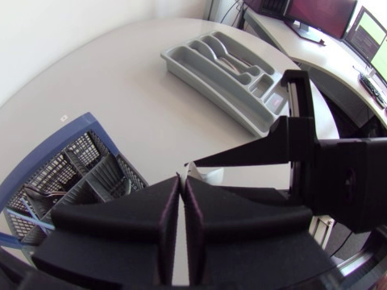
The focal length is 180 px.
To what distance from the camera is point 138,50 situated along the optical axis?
1.753ft

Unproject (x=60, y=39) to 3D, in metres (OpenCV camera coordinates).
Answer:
(-0.453, -0.358, 0.425)

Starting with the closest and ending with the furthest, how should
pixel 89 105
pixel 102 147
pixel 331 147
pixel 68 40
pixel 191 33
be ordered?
pixel 331 147
pixel 102 147
pixel 89 105
pixel 68 40
pixel 191 33

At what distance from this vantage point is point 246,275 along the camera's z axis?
0.031m

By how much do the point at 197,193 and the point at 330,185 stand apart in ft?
0.290

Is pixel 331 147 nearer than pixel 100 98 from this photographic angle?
Yes

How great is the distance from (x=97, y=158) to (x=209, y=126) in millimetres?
259

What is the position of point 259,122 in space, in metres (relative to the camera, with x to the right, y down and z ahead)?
(0.177, -0.057, 0.462)

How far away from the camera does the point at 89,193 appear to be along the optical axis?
0.245m

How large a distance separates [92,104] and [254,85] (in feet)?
1.466

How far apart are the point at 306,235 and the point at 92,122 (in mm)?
183

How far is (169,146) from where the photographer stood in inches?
15.34

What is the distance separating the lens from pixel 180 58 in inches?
20.11

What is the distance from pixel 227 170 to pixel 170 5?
2.921 feet

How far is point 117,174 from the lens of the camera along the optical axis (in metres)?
0.292

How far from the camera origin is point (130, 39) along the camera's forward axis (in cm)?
56.4

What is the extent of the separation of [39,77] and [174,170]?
54.5 centimetres

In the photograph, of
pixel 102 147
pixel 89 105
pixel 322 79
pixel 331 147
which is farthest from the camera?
pixel 322 79

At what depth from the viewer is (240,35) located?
0.698m

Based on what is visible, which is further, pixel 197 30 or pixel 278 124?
pixel 197 30

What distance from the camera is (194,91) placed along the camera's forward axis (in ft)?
1.567

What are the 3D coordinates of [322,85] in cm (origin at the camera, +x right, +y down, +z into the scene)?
(151.0, -65.5, 165.5)

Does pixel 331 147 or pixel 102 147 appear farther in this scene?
pixel 102 147
